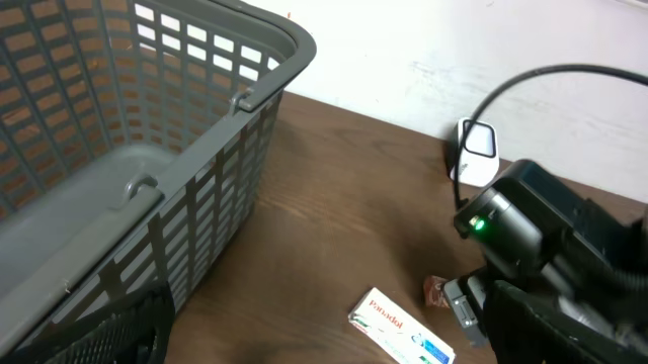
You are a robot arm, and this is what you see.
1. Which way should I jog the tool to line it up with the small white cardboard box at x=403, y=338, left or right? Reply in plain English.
For alignment with the small white cardboard box at x=403, y=338, the direction of travel is right.
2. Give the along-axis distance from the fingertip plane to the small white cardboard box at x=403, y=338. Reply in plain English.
Ignoring sideways offset, the small white cardboard box at x=403, y=338 is ahead of the fingertips along the gripper's pointing direction by 20.0 centimeters.
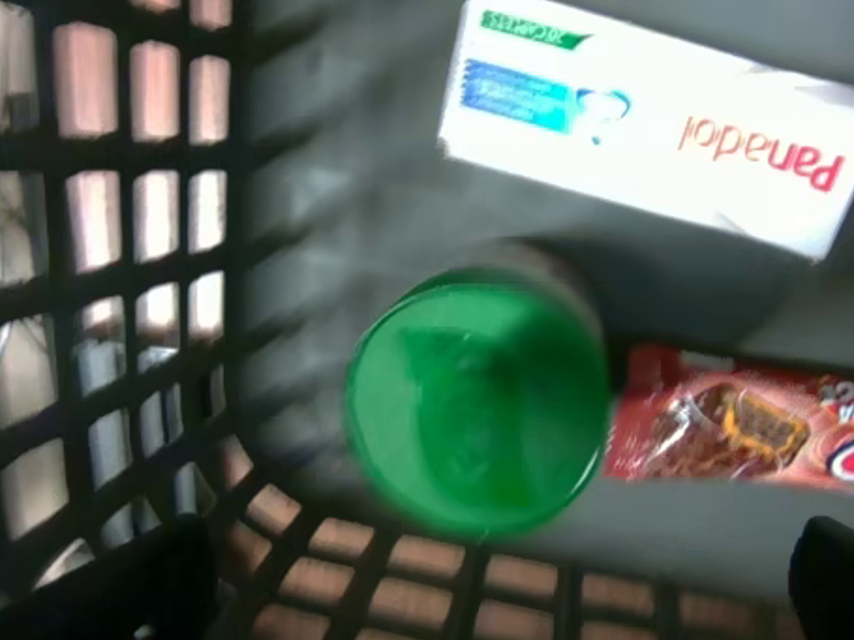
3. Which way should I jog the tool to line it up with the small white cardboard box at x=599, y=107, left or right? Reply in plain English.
For alignment with the small white cardboard box at x=599, y=107, the direction of travel is right.
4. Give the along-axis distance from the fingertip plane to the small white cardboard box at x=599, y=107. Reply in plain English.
Ignoring sideways offset, the small white cardboard box at x=599, y=107 is ahead of the fingertips along the gripper's pointing direction by 12.3 centimeters.
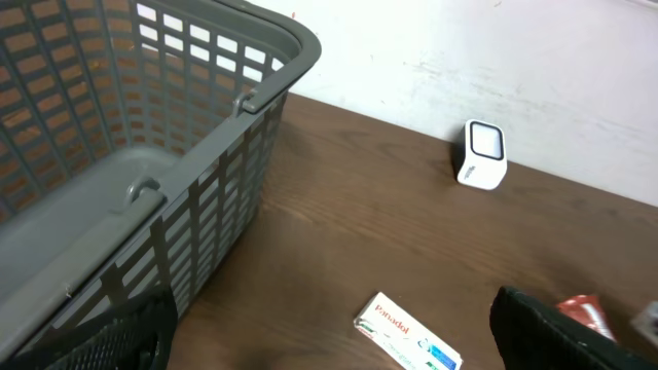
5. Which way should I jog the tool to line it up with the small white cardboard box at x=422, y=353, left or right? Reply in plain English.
For alignment with the small white cardboard box at x=422, y=353, the direction of travel is right.
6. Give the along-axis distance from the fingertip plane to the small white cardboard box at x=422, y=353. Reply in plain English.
Ignoring sideways offset, the small white cardboard box at x=422, y=353 is ahead of the fingertips along the gripper's pointing direction by 19.3 centimeters.
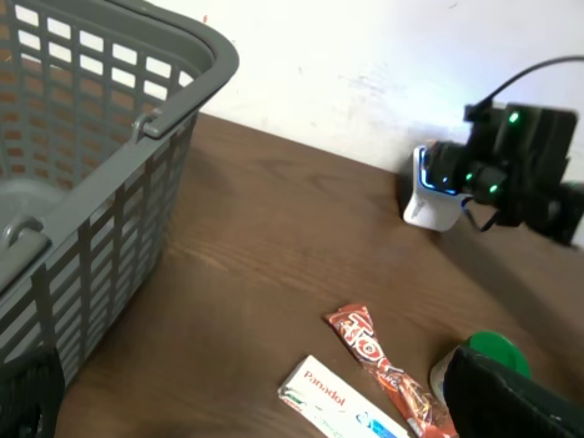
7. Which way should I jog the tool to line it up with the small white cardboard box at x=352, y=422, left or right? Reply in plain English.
For alignment with the small white cardboard box at x=352, y=422, the direction of travel is right.
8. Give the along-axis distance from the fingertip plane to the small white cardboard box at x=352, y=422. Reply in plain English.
Ignoring sideways offset, the small white cardboard box at x=352, y=422 is ahead of the fingertips along the gripper's pointing direction by 19.9 centimeters.
